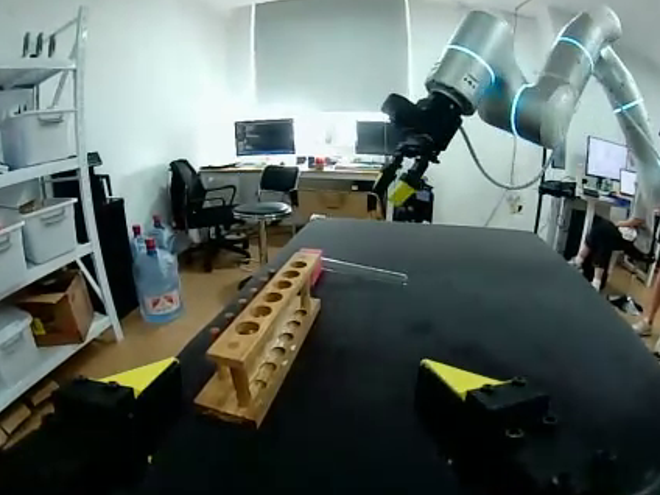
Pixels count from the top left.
How far apart, point to point, are the spot at (221, 91) and the spot at (168, 223)? [m] Leave out the unit.
1.43
How far apart, point to point, are the spot at (108, 58) and the spot at (228, 94)? [m] Leave out the unit.
1.49
How far apart, point to point, are the spot at (512, 207) and the spot at (140, 394)? [m] Leave out the unit.
3.16
What's the distance from my viewpoint to the spot at (108, 58)? [m] Leave out the unit.
1.53
Who is nearer to the camera, the spot at (140, 394) or the spot at (168, 223)?
spot at (140, 394)
Is the spot at (512, 207) less than 3.6 m out from the lens? Write 1 for yes and 0 for no.
1
I want to know how far the spot at (221, 91) is from the camera. [m] Leave out the unit.
2.84
